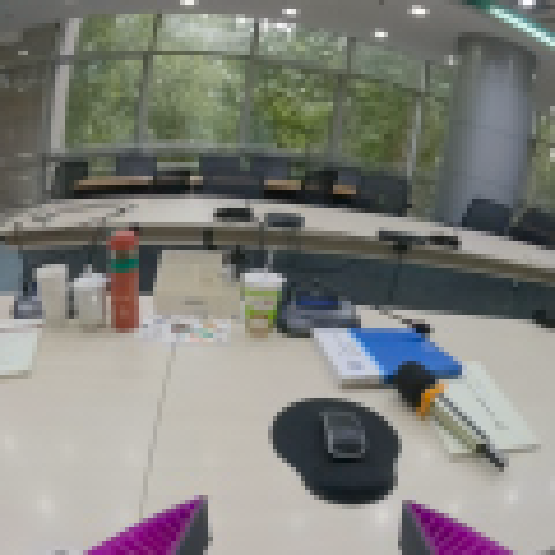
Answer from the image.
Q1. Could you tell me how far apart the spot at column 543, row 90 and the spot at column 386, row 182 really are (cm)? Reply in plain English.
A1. About 376 cm apart.

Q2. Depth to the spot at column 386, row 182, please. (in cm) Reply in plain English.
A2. Depth: 357 cm.

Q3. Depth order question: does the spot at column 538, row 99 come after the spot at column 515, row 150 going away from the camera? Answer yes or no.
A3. Yes

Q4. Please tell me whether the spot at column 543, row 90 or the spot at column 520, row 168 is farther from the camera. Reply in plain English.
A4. The spot at column 543, row 90 sits farther back.

